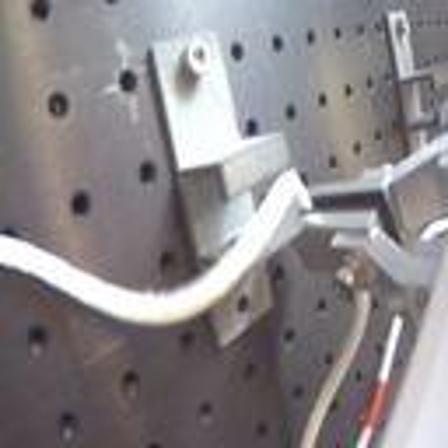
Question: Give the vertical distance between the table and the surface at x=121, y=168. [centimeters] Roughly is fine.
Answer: 0

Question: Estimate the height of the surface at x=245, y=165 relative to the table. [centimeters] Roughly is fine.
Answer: 3

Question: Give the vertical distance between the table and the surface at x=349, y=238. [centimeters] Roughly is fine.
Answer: 5

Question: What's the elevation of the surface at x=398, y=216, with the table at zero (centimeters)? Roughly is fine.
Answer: 6

